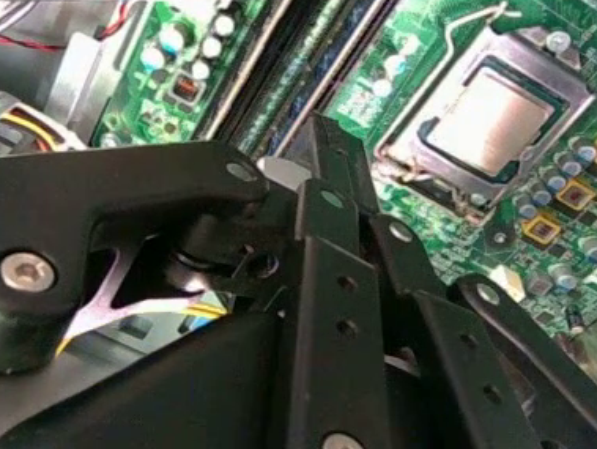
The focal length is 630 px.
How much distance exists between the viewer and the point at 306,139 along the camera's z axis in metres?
0.162

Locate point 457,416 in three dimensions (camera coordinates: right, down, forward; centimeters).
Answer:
(2.1, 2.5, 8.3)

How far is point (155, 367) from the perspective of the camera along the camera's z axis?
0.244 feet

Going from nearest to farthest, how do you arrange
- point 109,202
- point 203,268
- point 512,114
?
point 109,202 < point 203,268 < point 512,114

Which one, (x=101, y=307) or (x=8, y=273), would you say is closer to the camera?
(x=8, y=273)

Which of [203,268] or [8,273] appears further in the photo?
[203,268]

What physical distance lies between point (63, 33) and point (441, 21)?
0.136 m

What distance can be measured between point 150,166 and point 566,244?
0.641ft

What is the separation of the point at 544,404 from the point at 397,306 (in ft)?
0.097

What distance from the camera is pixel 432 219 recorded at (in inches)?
9.70

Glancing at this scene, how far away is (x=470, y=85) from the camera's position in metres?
0.207

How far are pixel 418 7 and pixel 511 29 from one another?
3.1 centimetres

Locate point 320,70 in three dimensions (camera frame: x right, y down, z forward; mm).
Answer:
(7, -51, 205)

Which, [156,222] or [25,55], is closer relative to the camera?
[156,222]

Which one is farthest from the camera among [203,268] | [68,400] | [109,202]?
[203,268]

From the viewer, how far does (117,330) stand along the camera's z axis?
311 mm

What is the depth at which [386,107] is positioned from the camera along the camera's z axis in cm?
21.9

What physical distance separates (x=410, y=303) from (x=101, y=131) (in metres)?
0.164

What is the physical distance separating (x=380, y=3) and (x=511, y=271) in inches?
4.87

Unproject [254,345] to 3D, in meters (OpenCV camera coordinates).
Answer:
(-0.006, 0.016, 0.085)

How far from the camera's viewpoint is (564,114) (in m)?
0.210

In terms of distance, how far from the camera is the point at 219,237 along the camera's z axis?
4.42 inches

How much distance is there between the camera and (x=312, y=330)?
0.082m
